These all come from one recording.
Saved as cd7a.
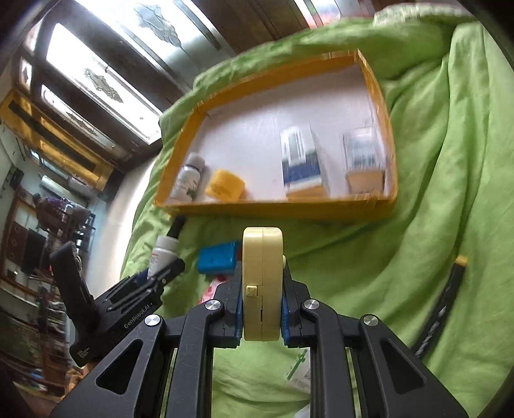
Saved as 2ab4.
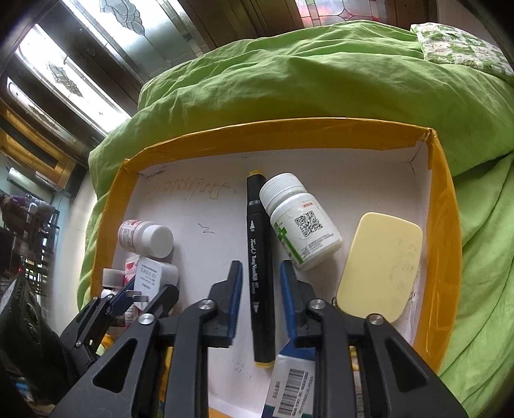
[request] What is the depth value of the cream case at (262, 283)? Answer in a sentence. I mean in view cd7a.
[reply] It's about 0.086 meters away.
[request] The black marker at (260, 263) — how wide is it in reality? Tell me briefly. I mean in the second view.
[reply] 0.016 meters or so.
